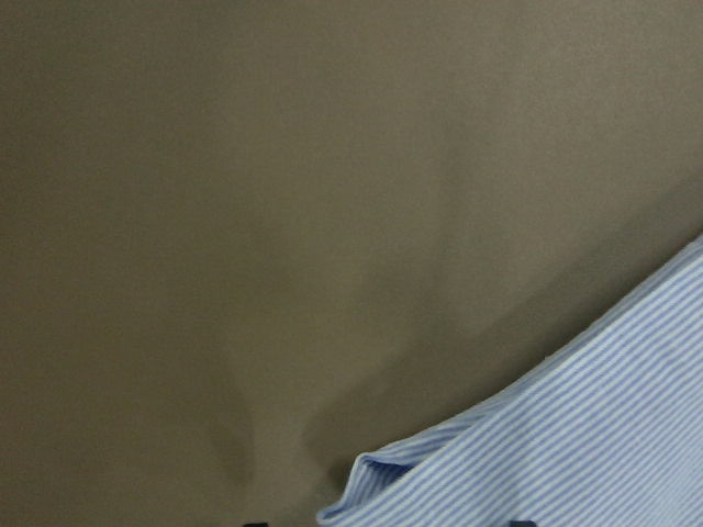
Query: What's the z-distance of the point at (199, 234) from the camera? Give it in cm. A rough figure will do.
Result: 16
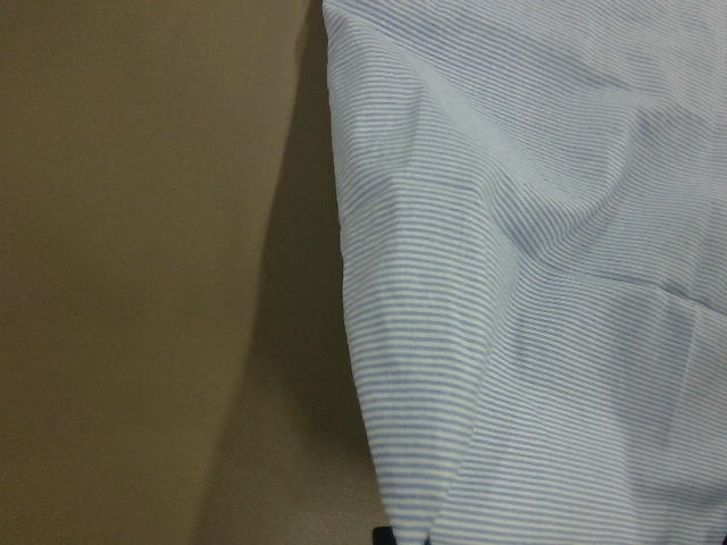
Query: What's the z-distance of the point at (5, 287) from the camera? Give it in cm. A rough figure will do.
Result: 19
